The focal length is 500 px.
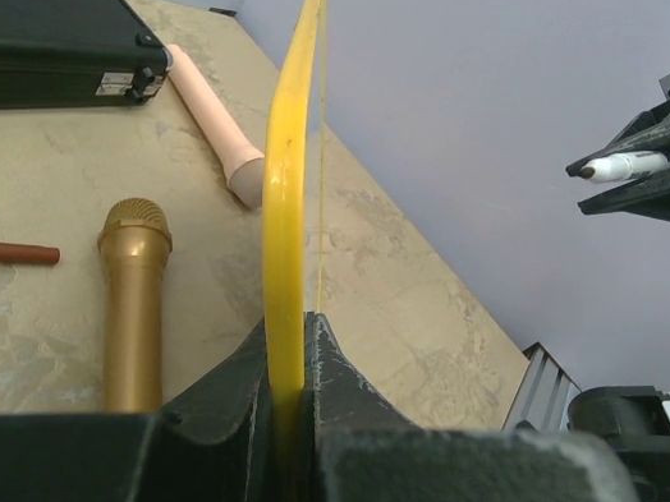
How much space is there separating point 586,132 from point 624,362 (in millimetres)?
308

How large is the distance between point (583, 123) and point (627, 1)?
143 millimetres

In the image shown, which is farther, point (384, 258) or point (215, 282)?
point (384, 258)

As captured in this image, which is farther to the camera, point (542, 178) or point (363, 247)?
point (542, 178)

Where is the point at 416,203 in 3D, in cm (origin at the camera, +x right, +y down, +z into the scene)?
(12.3, -7.2, 76.3)

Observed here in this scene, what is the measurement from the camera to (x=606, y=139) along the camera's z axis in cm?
62.4

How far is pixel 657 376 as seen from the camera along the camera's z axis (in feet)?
2.132

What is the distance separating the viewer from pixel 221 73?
0.650 m

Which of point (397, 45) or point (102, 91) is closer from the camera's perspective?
point (102, 91)

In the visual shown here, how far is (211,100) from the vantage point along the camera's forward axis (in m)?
0.524

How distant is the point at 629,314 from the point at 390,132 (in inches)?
16.28

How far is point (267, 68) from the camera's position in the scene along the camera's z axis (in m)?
0.766

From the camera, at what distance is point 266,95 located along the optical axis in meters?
0.698

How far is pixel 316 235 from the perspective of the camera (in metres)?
0.539

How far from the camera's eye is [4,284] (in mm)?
293

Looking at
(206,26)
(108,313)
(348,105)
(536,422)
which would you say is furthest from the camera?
(348,105)

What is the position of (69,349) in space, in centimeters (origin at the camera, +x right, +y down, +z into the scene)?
(-15.9, 5.9, 29.4)

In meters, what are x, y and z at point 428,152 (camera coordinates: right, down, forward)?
(0.139, -0.146, 0.738)

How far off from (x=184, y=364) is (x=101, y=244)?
99 mm

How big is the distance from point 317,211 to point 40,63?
30.5 centimetres

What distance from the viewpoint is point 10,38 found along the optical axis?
13.40 inches

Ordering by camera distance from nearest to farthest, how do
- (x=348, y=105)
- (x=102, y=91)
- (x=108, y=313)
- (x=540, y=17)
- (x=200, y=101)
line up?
(x=108, y=313)
(x=102, y=91)
(x=200, y=101)
(x=540, y=17)
(x=348, y=105)

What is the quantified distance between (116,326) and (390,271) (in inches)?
14.48
